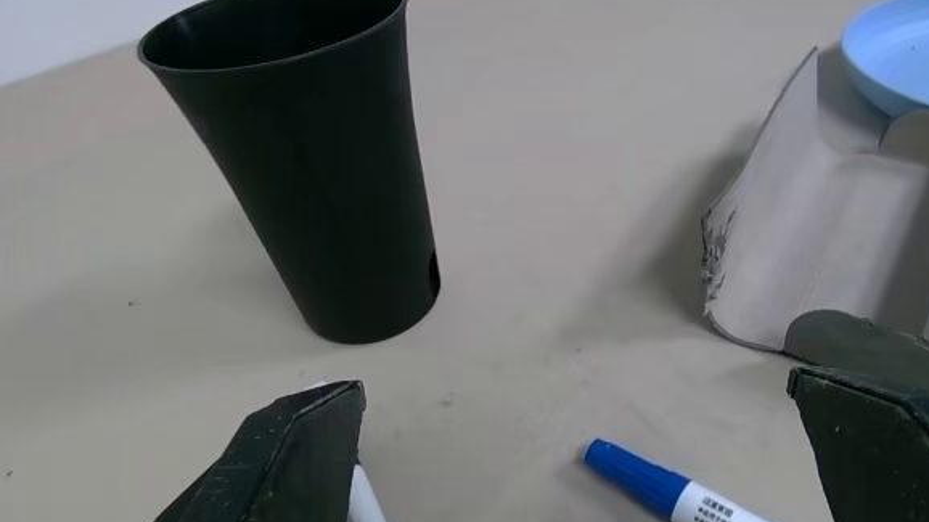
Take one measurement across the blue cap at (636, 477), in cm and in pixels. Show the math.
True size ≈ 2.7 cm
Edge pixels: (585, 452), (677, 498)
Apparent size = √((677 - 585)² + (498 - 452)²) = 103 px
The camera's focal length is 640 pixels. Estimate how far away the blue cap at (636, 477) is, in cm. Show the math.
Distance = focal length · true size / apparent size = 640 · 2.7 / 103 = 16.8 cm
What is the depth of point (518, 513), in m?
0.171
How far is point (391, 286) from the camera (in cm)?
21.0
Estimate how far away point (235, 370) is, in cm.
21.9
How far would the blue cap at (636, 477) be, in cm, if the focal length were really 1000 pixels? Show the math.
Distance = focal length · true size / apparent size = 1000 · 2.7 / 103 = 26.2 cm
